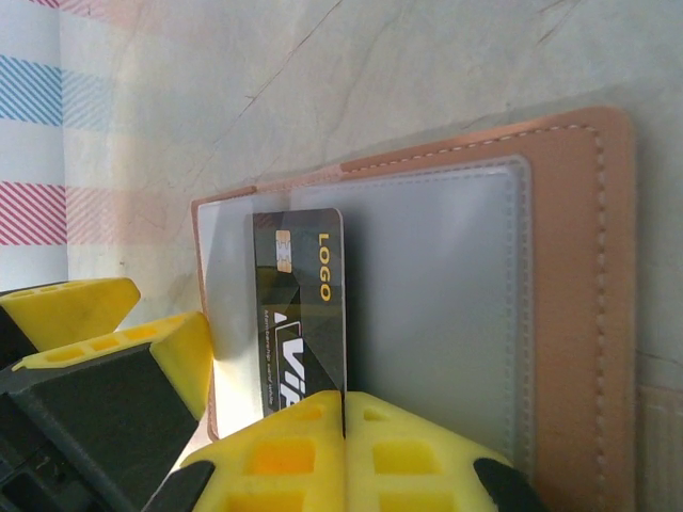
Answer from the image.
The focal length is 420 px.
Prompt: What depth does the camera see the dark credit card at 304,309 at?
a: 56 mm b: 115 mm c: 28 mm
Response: b

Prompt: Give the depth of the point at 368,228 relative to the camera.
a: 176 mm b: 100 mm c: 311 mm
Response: b

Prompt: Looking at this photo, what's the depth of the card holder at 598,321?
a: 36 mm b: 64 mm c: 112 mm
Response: b

